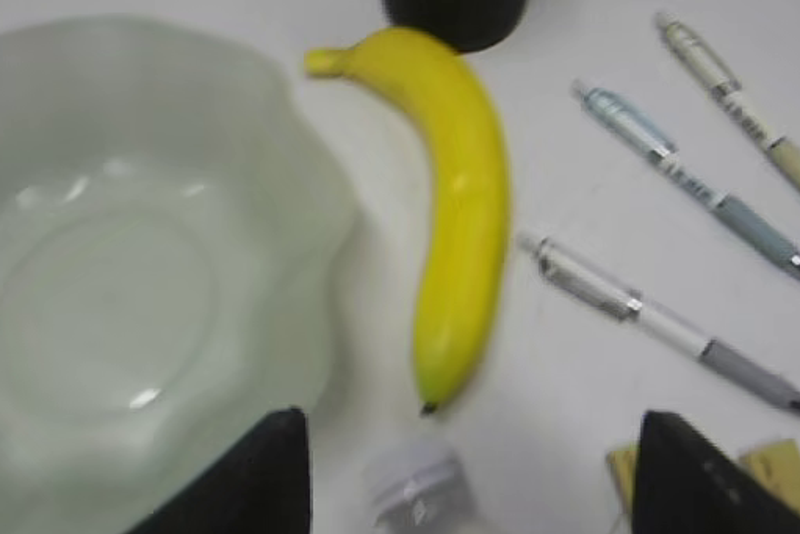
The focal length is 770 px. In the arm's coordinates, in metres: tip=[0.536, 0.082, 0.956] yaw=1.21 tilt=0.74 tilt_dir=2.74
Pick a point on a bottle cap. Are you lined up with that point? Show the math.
Bottle cap: pixel (409, 476)
Where the gripper would land if lowered vertically: (446, 526)
Offset right in the image: about -0.013 m
Offset up in the image: about 0.017 m
Image right, in the arm's axes = (cos(yaw), sin(yaw)) = (cos(1.21), sin(1.21)) = (0.353, 0.936)
Image up, in the arm's axes = (-sin(yaw), cos(yaw)) = (-0.936, 0.353)
Move = offset right * image right + offset up * image up = -0.013 * (0.353, 0.936) + 0.017 * (-0.936, 0.353) = (-0.021, -0.006) m
Goal = tip + move = (0.536, 0.082) + (-0.021, -0.006) = (0.515, 0.076) m
Distance to move = sqrt((-0.021)^2 + (-0.006)^2) = 0.022 m
Lined up (within 0.02 m)? 0.022 >= 0.02, so no
